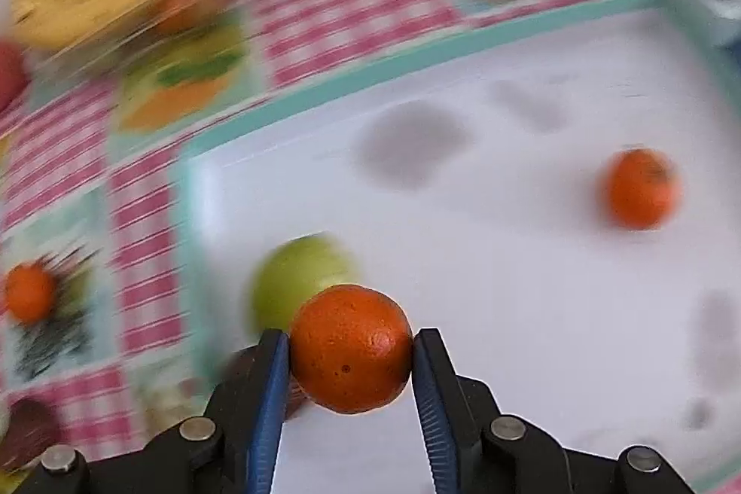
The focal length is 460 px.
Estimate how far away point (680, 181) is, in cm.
18.5
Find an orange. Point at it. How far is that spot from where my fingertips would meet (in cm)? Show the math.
Where the fingertips would meet: pixel (349, 351), depth ≈ 12.9 cm
Orange: pixel (349, 358), depth ≈ 11.3 cm
Ahead = object depth - fingertip depth = 11.3 - 12.9 = -1.6 cm
Right of the fingertips ≈ 0.0 cm
Down from the fingertips ≈ -0.2 cm
Distance = √(ahead² + right² + down²) = √((-1.6)² + 0.0² + (-0.2)²) = 1.6 cm
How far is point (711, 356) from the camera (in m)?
0.153
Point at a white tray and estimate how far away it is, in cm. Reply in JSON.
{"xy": [537, 278], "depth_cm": 18.8}
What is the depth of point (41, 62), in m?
0.274
